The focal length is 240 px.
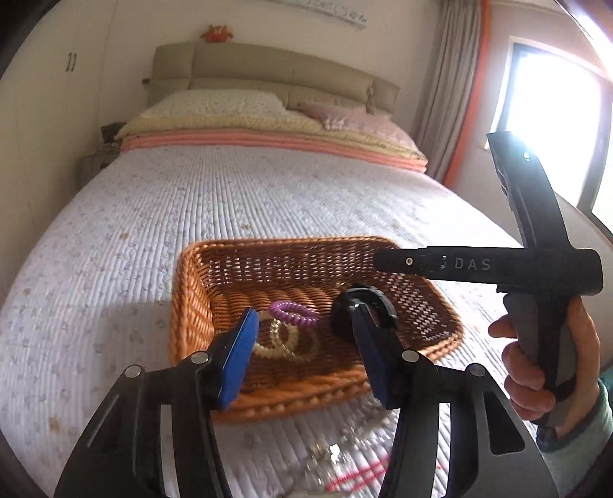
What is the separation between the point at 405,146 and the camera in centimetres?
126.0

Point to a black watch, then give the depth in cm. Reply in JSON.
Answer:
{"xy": [343, 315], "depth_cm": 21.8}

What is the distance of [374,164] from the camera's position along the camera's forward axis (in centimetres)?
117.7

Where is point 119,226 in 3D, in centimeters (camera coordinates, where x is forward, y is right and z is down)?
(32.7, -33.9, -5.0)

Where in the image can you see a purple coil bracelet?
(294, 311)

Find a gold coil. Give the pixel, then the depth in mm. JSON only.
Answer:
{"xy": [284, 337], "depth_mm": 213}

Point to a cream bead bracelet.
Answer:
[269, 351]

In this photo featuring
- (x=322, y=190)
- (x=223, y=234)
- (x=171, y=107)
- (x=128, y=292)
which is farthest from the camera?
(x=171, y=107)

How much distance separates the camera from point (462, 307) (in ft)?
1.121

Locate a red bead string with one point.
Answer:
[359,473]

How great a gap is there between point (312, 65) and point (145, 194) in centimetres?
148.3

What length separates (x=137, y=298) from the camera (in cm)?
23.1

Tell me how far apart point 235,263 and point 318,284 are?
11.1cm

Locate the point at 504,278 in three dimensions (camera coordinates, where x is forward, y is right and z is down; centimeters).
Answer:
(9.5, 10.8, 1.4)

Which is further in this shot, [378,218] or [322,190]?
[322,190]

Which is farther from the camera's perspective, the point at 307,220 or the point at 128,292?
the point at 307,220

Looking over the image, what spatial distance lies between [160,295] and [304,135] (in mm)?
1010

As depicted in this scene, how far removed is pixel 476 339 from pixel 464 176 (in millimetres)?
1851

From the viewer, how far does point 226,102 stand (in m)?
0.892

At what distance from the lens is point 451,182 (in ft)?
5.629

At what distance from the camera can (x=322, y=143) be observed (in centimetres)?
106.8

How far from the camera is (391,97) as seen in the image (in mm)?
1559

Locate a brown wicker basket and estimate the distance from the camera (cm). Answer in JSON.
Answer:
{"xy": [192, 307], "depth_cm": 18.8}
